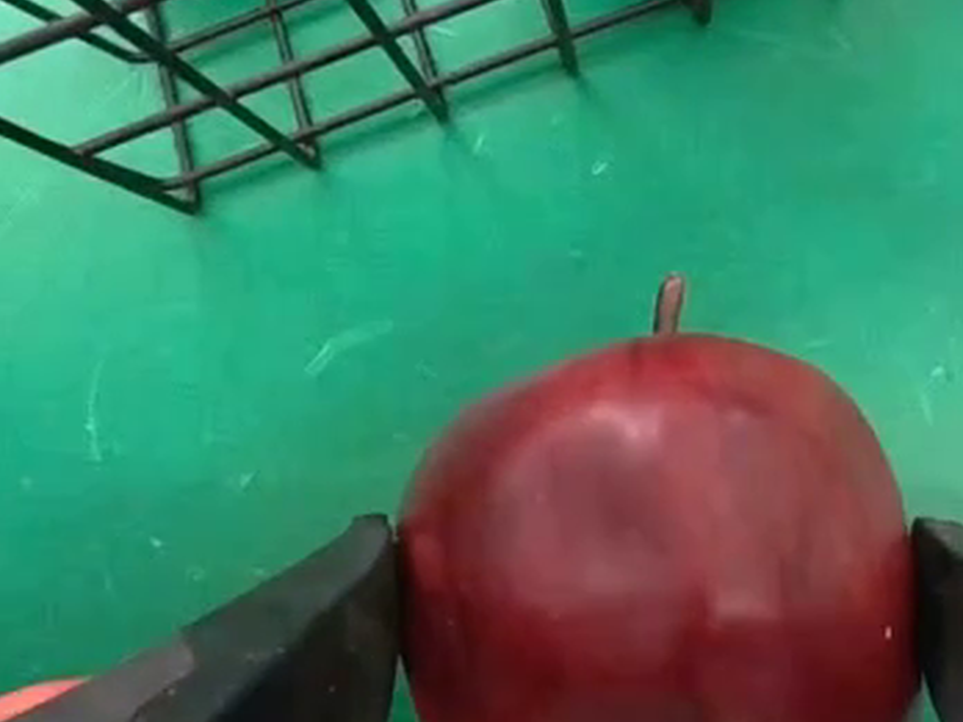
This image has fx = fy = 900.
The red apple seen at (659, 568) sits 0.09 meters from the camera.
